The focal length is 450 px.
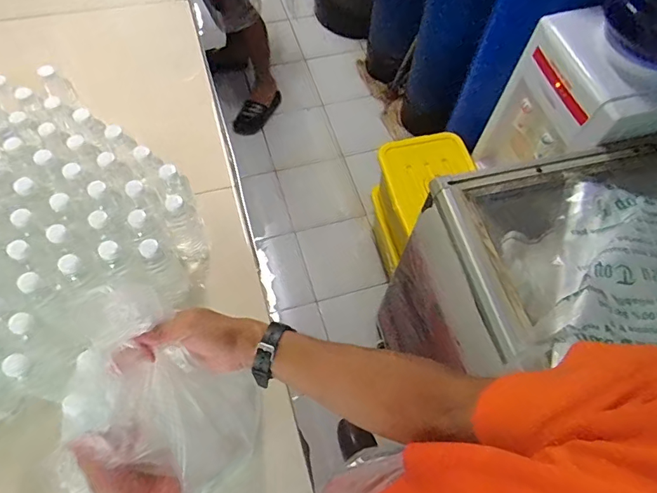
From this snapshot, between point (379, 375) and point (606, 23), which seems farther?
point (606, 23)

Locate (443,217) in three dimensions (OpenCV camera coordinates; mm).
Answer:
(226, -57, 886)

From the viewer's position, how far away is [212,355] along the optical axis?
1.603 ft

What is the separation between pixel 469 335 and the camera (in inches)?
33.38

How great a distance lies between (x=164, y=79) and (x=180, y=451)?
1182 millimetres

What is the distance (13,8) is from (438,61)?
4.534 ft

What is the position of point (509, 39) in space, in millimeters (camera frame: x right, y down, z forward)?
(499, -570, 1240)

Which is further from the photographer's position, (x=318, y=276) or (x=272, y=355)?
(x=318, y=276)

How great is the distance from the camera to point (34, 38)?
4.054ft

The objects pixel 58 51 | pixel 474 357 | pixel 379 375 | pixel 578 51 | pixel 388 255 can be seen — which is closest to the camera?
pixel 379 375

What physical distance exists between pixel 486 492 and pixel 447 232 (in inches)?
25.30

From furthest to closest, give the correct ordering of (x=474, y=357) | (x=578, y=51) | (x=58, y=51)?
(x=58, y=51) → (x=578, y=51) → (x=474, y=357)

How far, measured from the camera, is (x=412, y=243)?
42.73 inches

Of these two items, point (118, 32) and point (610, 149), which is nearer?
point (610, 149)

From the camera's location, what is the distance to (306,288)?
167.4 centimetres

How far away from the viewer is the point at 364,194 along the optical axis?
74.71 inches

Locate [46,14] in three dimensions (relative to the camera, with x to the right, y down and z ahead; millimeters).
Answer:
(-762, -625, 1211)

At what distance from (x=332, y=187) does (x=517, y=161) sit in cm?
83.5

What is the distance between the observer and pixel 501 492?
10.40 inches

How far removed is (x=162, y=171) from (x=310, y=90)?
172.2cm

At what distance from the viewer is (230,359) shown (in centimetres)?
50.0

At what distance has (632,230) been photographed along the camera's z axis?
78.3 cm

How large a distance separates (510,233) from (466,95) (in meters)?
0.79
